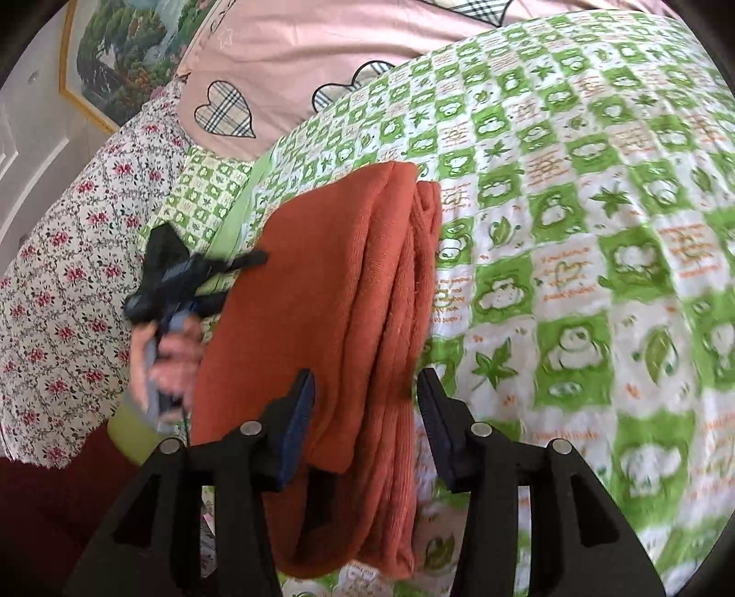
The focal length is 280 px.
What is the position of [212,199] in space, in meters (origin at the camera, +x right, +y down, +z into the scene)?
(-0.407, -0.277, 0.644)

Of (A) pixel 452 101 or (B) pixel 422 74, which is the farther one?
(B) pixel 422 74

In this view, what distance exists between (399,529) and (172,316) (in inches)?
11.17

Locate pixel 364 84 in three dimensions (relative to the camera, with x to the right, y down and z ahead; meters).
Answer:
(0.001, -0.390, 0.394)

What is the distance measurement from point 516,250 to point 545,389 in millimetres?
88

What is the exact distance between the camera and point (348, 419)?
12.1cm

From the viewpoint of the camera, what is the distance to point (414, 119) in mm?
282

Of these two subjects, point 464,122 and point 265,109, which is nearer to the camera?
point 464,122

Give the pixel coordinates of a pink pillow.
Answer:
(294,51)

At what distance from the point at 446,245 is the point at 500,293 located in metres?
0.065

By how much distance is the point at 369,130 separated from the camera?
0.332 m

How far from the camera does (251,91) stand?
0.449 meters

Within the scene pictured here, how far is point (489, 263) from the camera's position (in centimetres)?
16.6

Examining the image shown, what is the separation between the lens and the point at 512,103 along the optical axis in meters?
0.203

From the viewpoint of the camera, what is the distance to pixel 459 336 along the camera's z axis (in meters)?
0.156

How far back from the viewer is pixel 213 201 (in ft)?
2.117

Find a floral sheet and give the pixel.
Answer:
(69, 294)

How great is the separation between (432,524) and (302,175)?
1.544 feet
